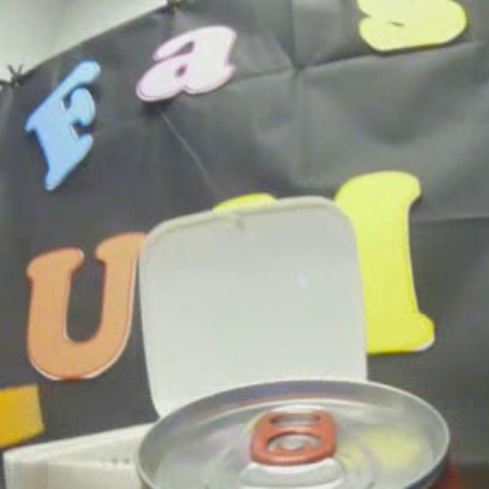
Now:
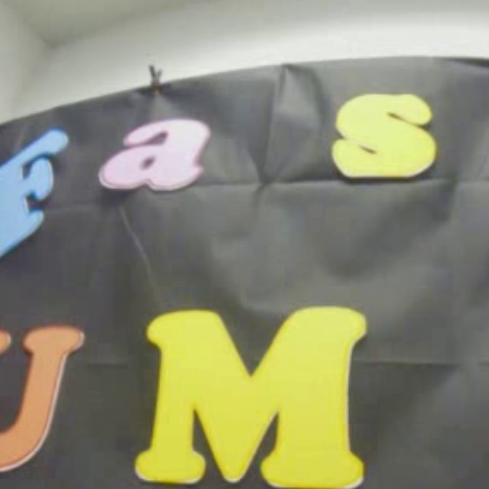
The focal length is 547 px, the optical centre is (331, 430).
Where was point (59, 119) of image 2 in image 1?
[87, 51]
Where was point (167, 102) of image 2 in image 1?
[187, 15]
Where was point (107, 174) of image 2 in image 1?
[144, 89]
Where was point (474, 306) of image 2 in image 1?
out of view
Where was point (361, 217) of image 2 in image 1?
[400, 86]
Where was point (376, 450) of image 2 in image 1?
[445, 308]
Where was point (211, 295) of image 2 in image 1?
[264, 179]
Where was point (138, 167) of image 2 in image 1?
[172, 77]
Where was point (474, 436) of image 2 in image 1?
out of view
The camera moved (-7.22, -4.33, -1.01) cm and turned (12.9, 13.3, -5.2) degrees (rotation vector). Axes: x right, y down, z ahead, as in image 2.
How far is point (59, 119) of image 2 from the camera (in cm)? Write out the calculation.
Same point in image 1: (87, 51)
Lens distortion: too large to triangulate
Depth by eye: about 104.3 cm
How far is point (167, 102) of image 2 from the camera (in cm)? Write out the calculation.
Same point in image 1: (187, 15)
Lens distortion: too large to triangulate
Depth by eye: about 100.6 cm
